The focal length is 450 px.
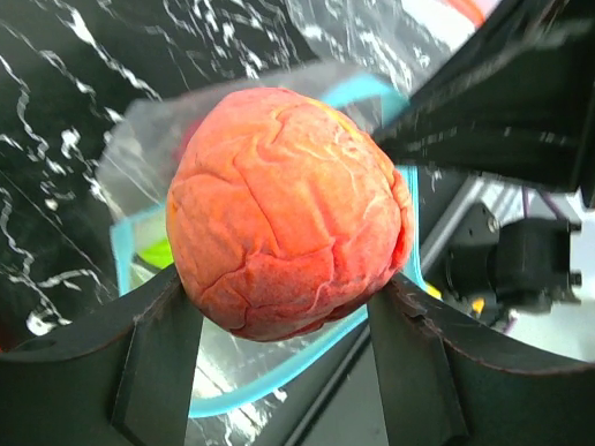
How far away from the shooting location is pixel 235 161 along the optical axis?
97mm

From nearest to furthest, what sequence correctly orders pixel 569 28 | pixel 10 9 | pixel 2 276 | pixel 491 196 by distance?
pixel 569 28, pixel 2 276, pixel 10 9, pixel 491 196

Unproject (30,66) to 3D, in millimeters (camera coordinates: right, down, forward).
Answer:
(-214, -126, 350)

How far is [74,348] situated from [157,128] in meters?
0.35

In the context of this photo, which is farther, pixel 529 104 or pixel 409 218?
pixel 529 104

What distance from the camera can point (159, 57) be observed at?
15.88 inches

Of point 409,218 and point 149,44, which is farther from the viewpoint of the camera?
point 149,44

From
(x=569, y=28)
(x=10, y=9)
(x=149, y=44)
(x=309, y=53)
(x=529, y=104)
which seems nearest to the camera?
(x=569, y=28)

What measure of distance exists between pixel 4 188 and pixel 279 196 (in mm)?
319

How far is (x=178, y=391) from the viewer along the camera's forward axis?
0.11 meters

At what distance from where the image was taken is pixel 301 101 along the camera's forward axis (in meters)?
0.11

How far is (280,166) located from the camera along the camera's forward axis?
96 mm

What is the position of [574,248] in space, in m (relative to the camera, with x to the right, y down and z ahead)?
(0.245, 0.022, 0.397)

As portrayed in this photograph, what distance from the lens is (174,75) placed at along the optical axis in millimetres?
407

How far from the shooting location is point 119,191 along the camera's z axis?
36.9 centimetres

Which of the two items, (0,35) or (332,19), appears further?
(332,19)

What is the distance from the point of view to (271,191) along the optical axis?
3.73 inches

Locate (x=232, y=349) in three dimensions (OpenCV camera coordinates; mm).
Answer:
(-57, 110, 393)

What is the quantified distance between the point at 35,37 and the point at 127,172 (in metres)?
0.13

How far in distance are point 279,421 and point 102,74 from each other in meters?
0.34

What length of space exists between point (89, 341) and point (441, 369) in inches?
2.34

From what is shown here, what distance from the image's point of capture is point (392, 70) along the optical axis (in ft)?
1.78

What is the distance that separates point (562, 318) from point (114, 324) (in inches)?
26.62
